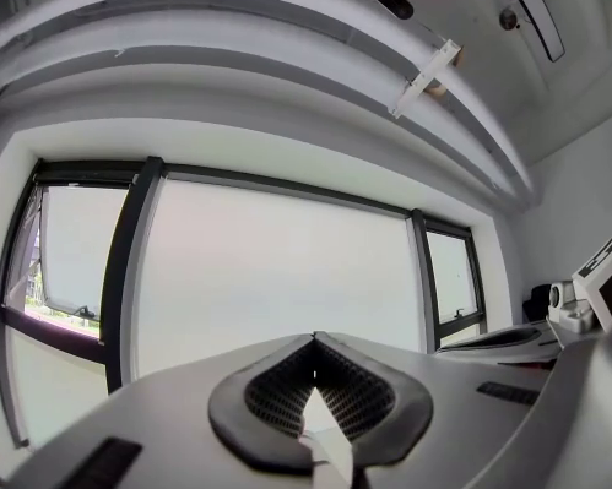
The depth at pixel (477, 193) is 131.2 centimetres.
The Euclidean distance from pixel (413, 273) to pixel (326, 77) measures 126.4 centimetres.
Pixel (413, 273) appears at a camera distance of 117.8 centimetres.
The depth of pixel (359, 186) exceeds that of pixel (326, 77) by 38.8 centimetres.
The distance from pixel (272, 253) to pixel (361, 316) is 58.3 centimetres.
In the real scene, pixel (477, 193) and pixel (359, 186) are separated by 133.0 centimetres, point to point.
